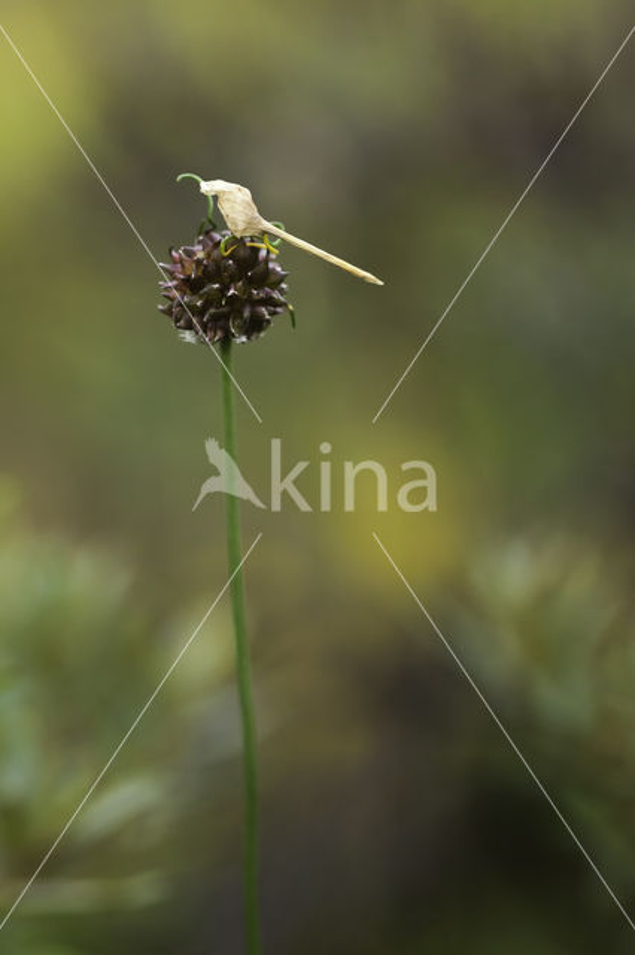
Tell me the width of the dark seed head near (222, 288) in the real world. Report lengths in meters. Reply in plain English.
0.026 meters, roughly.
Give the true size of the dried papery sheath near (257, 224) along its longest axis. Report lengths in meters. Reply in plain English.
Around 0.042 meters, longest side.
